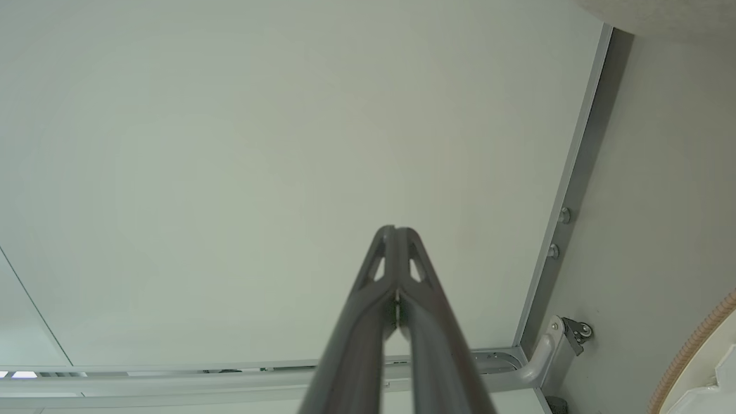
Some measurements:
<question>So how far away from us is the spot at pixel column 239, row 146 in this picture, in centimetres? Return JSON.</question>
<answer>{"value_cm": 62.7}</answer>
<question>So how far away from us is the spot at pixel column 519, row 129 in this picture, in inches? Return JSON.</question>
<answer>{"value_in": 24.8}</answer>
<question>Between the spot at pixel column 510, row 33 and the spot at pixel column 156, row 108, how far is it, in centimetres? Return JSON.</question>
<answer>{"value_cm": 60.2}</answer>
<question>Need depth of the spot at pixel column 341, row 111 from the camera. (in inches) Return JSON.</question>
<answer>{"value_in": 24.0}</answer>
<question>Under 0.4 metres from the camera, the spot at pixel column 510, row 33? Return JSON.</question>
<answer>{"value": false}</answer>
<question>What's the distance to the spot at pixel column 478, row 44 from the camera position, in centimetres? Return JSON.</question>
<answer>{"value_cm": 56.2}</answer>
